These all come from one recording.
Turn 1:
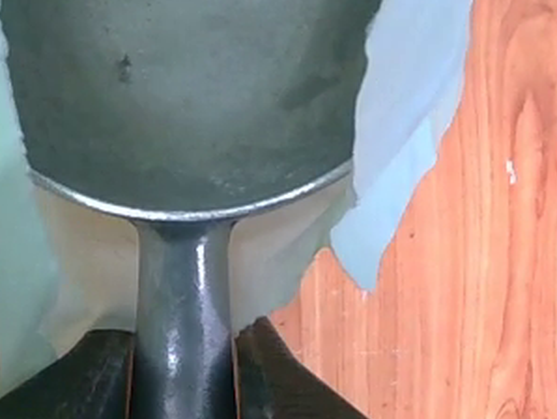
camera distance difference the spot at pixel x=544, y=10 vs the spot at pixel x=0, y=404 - 6.0in
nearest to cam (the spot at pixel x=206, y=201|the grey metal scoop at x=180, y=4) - the spot at pixel x=206, y=201
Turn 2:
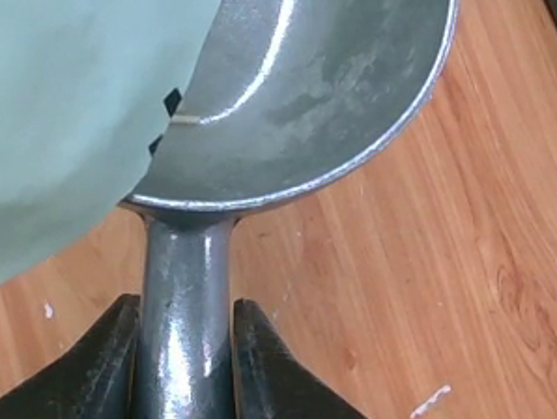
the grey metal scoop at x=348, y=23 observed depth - 5.2in
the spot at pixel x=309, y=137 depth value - 4.9in
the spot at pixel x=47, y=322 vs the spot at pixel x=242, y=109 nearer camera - the spot at pixel x=242, y=109
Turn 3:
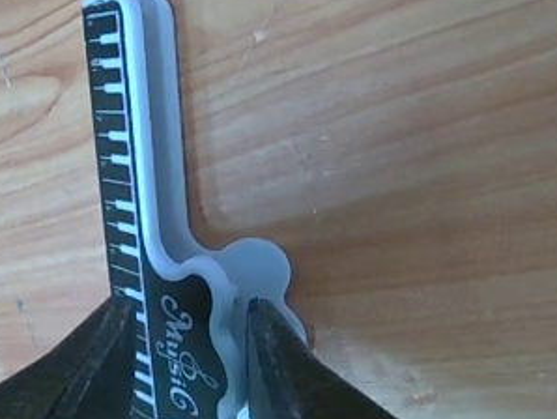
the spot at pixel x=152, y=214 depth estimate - 5.8in
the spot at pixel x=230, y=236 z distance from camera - 6.1in
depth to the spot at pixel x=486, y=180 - 5.2in
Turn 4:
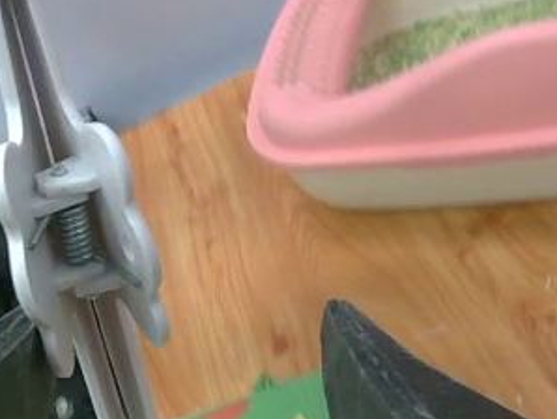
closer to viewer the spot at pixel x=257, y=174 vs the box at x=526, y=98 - the box at x=526, y=98
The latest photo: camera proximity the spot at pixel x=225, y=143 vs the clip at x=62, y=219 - the clip at x=62, y=219
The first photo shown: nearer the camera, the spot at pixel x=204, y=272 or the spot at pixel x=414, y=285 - the spot at pixel x=204, y=272
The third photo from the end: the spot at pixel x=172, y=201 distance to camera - 4.1in
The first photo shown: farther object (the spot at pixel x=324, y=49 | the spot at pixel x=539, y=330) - the spot at pixel x=539, y=330
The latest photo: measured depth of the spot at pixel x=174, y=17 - 30.8in
